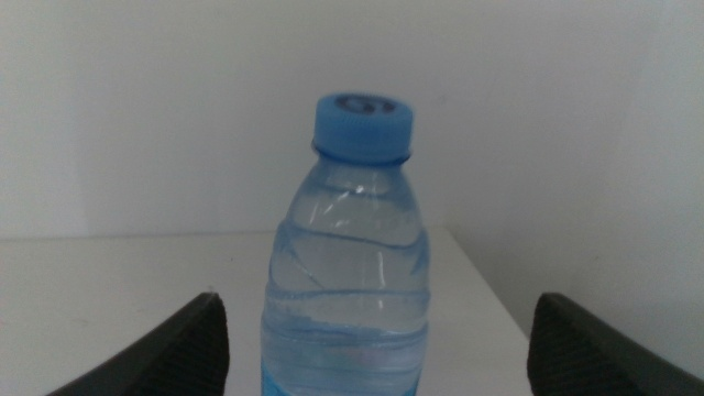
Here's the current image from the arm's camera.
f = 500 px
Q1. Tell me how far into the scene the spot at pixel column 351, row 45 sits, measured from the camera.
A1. 338 millimeters, roughly.

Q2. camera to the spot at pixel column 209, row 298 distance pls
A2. It's roughly 111 millimeters from the lens.

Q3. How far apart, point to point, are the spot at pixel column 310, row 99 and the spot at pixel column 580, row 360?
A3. Best guess: 283 millimeters.

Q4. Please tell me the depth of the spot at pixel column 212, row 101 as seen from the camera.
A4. It's 336 millimeters away.

